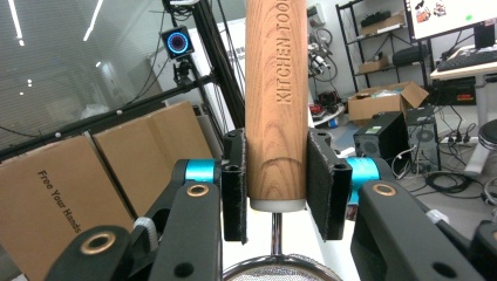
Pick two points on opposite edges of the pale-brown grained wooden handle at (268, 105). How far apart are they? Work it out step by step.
Physical span ≈ 2.4 cm
Edges: (246, 105), (307, 105)
Span in the image = 307 − 246 = 61 px
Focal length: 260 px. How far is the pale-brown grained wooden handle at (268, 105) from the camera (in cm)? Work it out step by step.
Distance from the camera = focal length × physical span ÷ span in the image = 260 × 2.4 ÷ 61 = 10.2 cm
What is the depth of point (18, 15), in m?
2.280
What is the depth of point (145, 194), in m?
2.005
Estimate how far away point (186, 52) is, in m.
1.285
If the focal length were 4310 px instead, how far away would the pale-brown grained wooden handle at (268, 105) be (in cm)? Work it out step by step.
Distance from the camera = focal length × physical span ÷ span in the image = 4310 × 2.4 ÷ 61 = 169.6 cm
